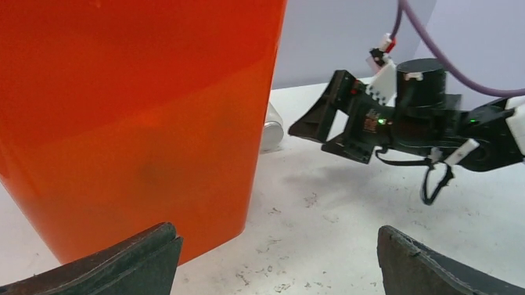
Operator: left or right for the orange bin at pixel (113, 88)
Robot: left
Operator: How far forward along the tool axis does the orange bin at pixel (113, 88) sit relative to the gripper's fingertips, in cm? Just the number.
Robot: 12.1
